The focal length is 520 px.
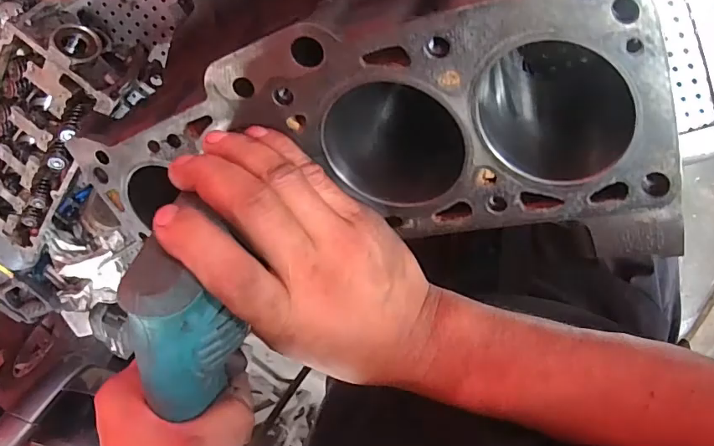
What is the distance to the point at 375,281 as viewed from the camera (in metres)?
0.234

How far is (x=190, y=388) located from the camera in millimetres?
207

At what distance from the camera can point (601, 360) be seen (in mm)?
236

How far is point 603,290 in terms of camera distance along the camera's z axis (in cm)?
40.5

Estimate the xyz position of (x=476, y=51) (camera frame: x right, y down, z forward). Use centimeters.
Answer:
(5.1, -7.5, 20.9)

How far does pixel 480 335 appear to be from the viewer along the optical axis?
0.824 feet

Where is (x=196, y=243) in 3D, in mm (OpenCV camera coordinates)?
(-60, 7, 188)

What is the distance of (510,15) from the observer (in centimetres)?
19.3

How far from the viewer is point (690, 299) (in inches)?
52.08

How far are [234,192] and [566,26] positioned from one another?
153 millimetres

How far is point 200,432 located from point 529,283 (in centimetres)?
30.2

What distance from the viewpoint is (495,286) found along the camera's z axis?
418 millimetres

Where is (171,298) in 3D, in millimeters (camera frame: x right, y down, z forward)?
(-70, 27, 183)

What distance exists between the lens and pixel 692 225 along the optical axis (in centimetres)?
113.8

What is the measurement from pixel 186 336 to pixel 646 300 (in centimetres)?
37.6
